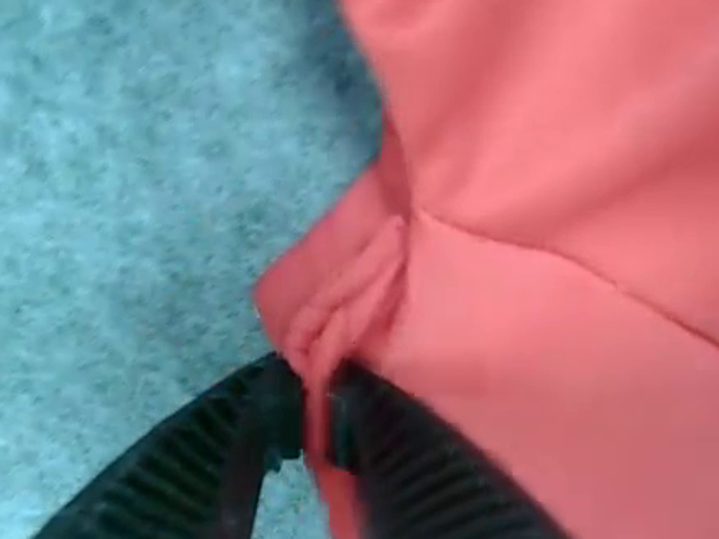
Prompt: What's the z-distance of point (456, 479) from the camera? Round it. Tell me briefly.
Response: I'd estimate 10 centimeters.

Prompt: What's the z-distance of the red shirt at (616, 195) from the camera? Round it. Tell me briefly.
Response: I'd estimate 12 centimeters.

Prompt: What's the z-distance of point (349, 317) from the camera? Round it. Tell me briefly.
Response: I'd estimate 13 centimeters.

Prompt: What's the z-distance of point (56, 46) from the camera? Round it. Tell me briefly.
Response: I'd estimate 12 centimeters.

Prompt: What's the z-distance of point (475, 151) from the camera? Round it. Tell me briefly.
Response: I'd estimate 12 centimeters.

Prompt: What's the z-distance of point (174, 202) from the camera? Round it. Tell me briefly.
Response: I'd estimate 13 centimeters.

